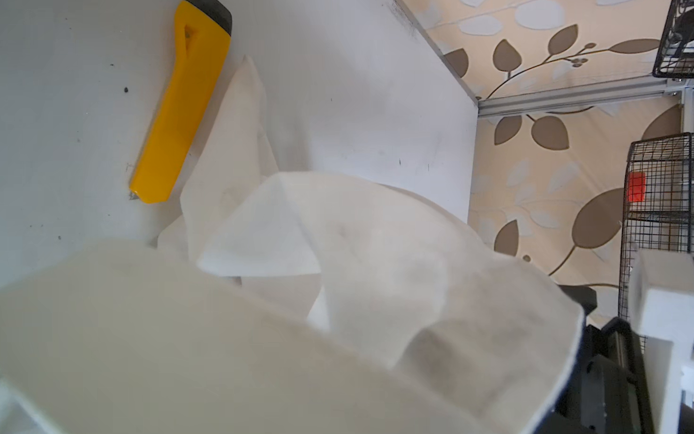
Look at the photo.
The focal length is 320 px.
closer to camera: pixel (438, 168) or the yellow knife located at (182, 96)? yellow knife located at (182, 96)
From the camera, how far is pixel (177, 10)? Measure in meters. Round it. 0.25
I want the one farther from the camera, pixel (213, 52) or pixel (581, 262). pixel (581, 262)
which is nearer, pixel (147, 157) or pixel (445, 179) pixel (147, 157)
